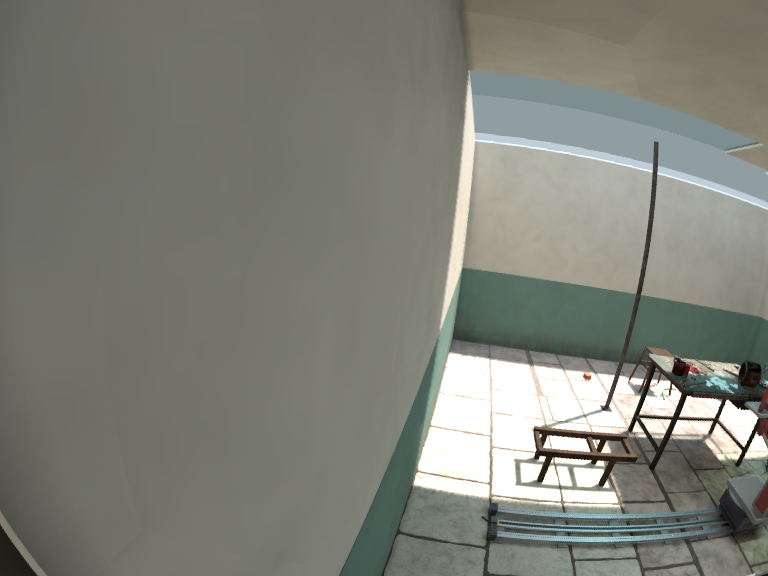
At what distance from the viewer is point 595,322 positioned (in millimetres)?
4457

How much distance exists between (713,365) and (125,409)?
4.020m

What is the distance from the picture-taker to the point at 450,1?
0.957m

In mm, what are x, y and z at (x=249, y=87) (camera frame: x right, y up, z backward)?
(-84, 125, -188)

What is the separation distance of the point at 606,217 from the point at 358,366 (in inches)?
191.80

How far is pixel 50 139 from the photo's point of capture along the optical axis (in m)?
0.081

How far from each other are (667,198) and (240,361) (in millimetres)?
5605

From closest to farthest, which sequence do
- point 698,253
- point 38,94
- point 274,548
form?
point 38,94, point 274,548, point 698,253

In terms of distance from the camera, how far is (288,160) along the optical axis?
252 millimetres

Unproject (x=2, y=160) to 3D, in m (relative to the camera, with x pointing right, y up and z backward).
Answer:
(-0.126, 0.042, -0.063)

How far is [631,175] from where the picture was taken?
3.924 metres

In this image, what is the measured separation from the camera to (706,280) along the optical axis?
3.826 meters

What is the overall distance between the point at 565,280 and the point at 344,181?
483.0 centimetres

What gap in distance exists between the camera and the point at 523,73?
1953mm

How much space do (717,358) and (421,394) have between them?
577.7 cm

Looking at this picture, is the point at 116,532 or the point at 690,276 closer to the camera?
the point at 116,532

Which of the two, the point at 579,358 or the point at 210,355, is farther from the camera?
the point at 579,358

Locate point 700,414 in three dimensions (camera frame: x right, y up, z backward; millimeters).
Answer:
(3758, -1502, -2868)

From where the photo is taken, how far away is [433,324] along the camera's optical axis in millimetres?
1657

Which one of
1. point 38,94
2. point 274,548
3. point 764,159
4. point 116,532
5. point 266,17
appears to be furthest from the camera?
point 764,159

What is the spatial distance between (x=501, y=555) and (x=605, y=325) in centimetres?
392.4

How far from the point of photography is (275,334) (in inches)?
10.79

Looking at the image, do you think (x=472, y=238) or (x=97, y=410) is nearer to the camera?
(x=97, y=410)
